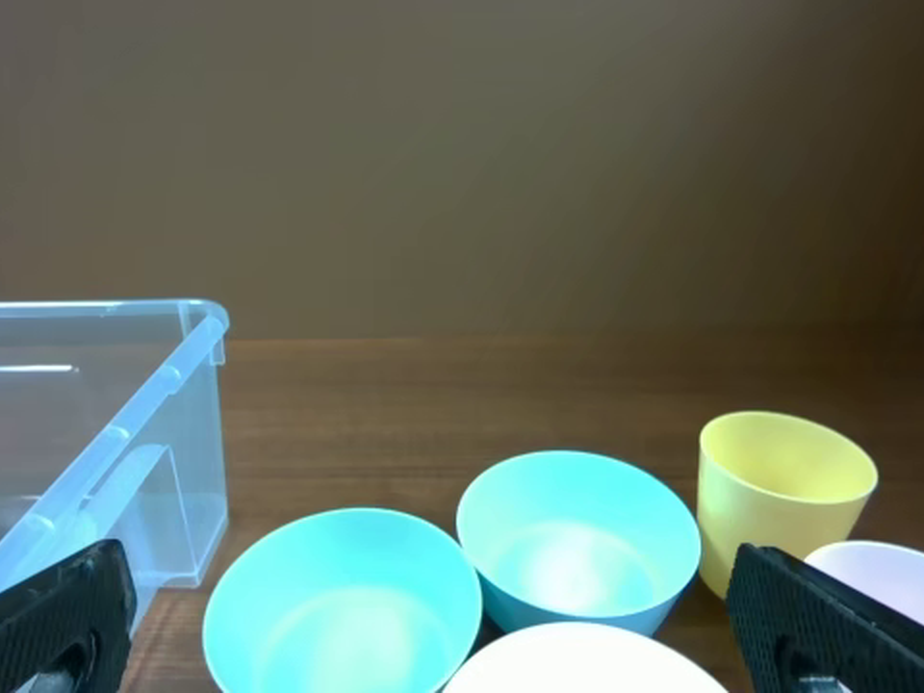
If something struck the yellow cup on its right as seen in the photo, would the yellow cup move toward the edge or the middle of the frame?
The middle
If each half of the frame held a separate inventory, which half's inventory, left or right, would contain the yellow cup?
Right
